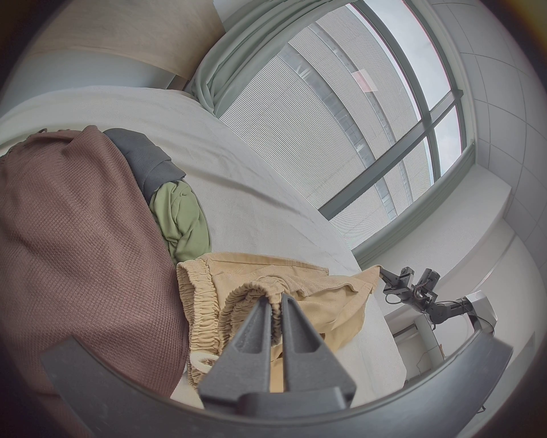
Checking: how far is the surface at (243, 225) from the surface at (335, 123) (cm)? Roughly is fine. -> 121 cm
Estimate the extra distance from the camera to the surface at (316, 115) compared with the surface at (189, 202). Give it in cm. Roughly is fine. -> 79 cm
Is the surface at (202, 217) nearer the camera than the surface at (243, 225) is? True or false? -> True
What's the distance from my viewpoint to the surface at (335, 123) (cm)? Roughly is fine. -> 103 cm
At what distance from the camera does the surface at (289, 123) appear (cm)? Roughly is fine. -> 100 cm
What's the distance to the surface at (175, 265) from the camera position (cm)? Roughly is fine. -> 14 cm
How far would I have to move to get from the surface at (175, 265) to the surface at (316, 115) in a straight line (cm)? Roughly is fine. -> 127 cm
